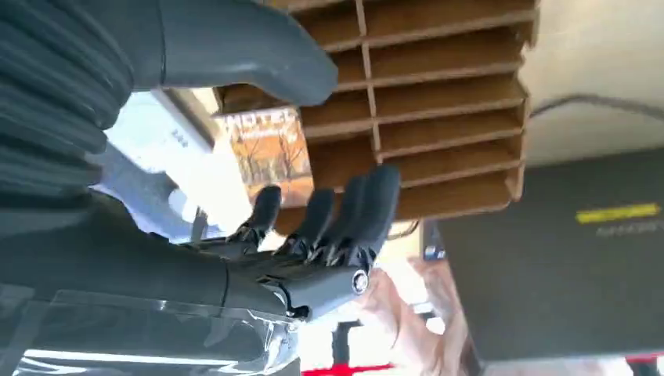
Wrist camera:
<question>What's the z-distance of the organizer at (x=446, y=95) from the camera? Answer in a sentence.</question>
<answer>The z-distance from the camera to the organizer at (x=446, y=95) is 9.1 inches.</answer>
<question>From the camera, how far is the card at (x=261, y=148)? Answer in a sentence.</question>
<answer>From the viewpoint of this photo, the card at (x=261, y=148) is 9.5 inches away.</answer>
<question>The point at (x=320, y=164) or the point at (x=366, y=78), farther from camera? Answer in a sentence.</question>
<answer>Of the point at (x=320, y=164) and the point at (x=366, y=78), the more remote from the camera is the point at (x=320, y=164).</answer>
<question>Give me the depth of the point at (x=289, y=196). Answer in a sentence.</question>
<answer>The photo places the point at (x=289, y=196) at a depth of 10.3 inches.</answer>
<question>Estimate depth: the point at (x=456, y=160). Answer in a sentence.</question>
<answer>The distance between the lens and the point at (x=456, y=160) is 10.0 inches.</answer>
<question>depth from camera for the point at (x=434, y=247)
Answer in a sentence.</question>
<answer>Looking through the camera, the point at (x=434, y=247) is about 23.3 inches away.</answer>
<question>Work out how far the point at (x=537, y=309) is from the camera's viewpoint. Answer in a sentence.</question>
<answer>The point at (x=537, y=309) has a depth from the camera of 10.9 inches.</answer>
